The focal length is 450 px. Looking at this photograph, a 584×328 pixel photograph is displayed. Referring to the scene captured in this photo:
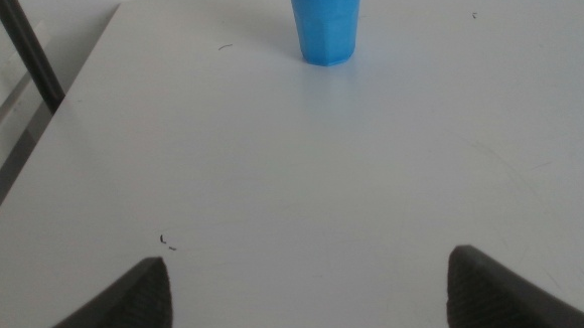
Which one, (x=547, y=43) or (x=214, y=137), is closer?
(x=214, y=137)

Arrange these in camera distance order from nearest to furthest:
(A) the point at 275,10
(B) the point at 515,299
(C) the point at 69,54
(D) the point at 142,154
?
(B) the point at 515,299, (D) the point at 142,154, (A) the point at 275,10, (C) the point at 69,54

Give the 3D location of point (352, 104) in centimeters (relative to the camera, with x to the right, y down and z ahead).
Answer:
(4.9, -4.9, 36.8)

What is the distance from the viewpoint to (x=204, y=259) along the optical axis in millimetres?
263

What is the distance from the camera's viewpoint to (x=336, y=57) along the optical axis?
0.416m

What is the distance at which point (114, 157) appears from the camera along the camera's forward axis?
349 millimetres

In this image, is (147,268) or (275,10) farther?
(275,10)

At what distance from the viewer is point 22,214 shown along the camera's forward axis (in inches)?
12.20

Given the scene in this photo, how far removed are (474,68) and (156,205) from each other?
0.921ft

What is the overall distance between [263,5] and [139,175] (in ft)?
0.979

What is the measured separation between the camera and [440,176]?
29.2cm

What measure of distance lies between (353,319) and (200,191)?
0.137 meters

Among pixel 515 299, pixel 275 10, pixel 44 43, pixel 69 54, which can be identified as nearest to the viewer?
pixel 515 299

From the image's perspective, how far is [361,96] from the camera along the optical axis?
14.74 inches

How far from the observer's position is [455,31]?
1.450 ft

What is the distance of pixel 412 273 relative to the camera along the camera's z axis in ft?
0.787

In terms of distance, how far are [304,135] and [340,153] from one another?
3.6 centimetres

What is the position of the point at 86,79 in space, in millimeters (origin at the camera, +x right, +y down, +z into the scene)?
(-199, -81, 449)

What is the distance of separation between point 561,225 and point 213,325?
0.197 metres

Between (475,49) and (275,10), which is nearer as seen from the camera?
(475,49)

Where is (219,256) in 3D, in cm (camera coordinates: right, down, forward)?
(-4.2, 5.3, 26.4)

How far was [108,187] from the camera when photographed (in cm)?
32.2

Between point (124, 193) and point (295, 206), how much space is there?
121mm
